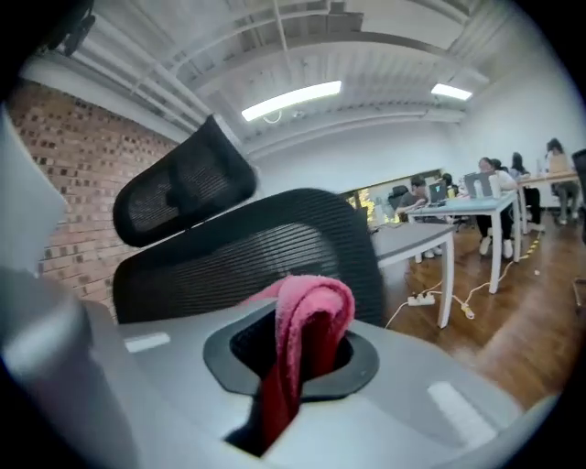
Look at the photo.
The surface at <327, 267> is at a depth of 0.13 m.
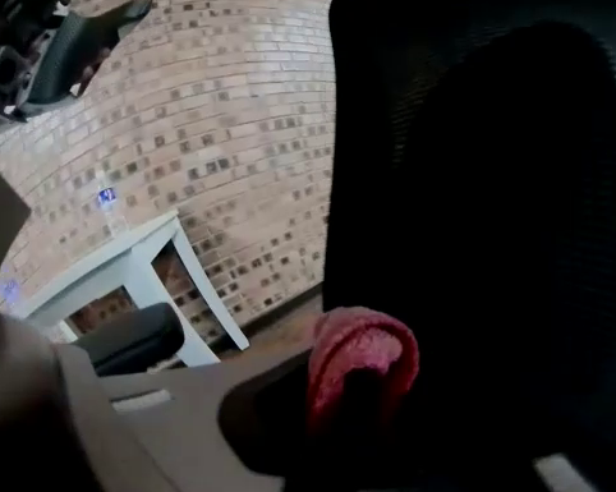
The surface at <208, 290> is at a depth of 0.85 m.
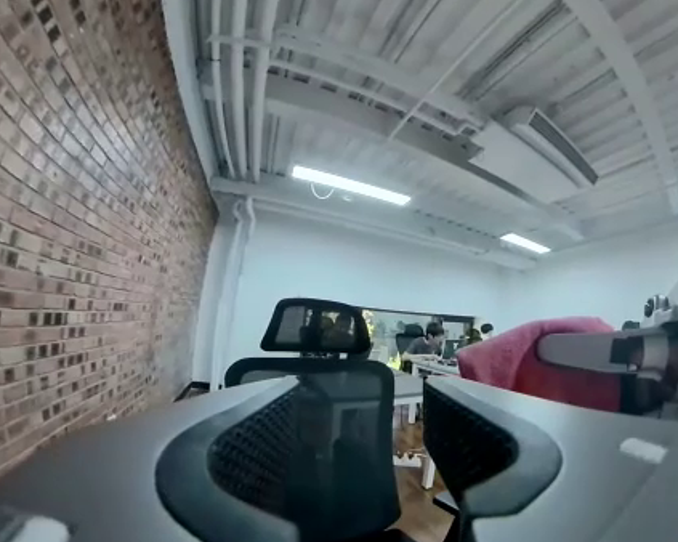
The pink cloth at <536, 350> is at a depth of 0.16 m.
